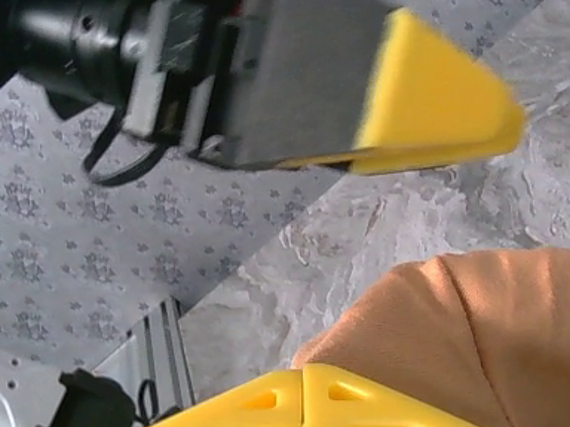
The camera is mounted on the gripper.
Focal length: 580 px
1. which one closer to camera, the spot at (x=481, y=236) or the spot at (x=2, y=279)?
The spot at (x=481, y=236) sits closer.
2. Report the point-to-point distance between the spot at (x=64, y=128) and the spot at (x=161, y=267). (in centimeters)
That's roughly 21.9 cm.
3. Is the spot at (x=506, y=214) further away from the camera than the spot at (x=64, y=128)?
no
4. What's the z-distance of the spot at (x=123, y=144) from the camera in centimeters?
69.2 cm, roughly.
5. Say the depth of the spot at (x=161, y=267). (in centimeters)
Estimated at 77.2 cm.
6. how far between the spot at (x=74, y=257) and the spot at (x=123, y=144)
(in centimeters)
The distance is about 15.9 cm.
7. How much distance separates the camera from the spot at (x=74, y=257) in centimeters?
It's about 73.2 cm away.
